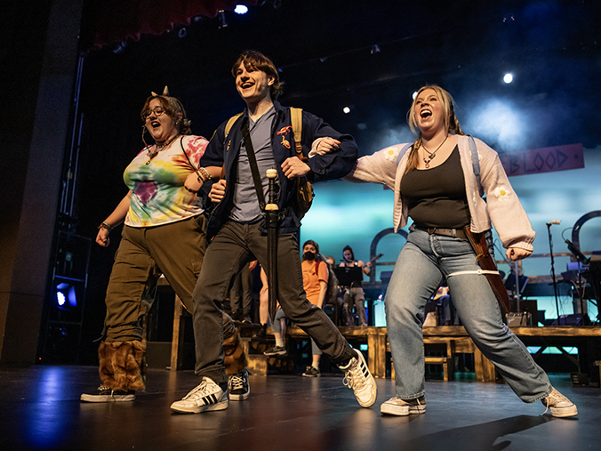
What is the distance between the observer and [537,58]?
10.1 m

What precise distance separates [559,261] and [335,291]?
6.36 meters

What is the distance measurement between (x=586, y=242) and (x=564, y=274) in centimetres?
224

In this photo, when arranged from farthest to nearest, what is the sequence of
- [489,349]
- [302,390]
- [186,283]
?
[302,390] → [186,283] → [489,349]

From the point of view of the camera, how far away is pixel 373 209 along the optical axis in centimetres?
1320

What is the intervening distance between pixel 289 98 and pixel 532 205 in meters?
6.07

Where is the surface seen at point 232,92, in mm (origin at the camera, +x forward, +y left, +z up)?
(10359, 1380, 2688)

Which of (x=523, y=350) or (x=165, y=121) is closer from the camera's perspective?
(x=523, y=350)

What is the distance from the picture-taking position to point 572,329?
17.2ft

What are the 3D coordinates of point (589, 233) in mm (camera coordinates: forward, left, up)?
(11359, -6438, -178)

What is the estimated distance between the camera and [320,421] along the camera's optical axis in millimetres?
2156

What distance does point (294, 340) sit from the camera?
798 centimetres

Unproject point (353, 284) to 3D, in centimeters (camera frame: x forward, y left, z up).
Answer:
(1011, -105, -116)

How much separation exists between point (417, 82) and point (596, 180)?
4.56m

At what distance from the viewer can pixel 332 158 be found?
2490mm

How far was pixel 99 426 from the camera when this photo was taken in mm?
1895

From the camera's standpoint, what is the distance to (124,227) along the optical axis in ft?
9.96

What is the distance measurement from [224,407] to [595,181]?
445 inches

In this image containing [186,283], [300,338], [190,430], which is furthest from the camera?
[300,338]

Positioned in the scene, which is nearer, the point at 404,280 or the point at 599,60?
the point at 404,280

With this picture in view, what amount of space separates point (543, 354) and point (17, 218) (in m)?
8.79

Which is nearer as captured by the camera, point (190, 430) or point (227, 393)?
point (190, 430)

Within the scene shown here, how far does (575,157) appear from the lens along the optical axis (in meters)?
11.3
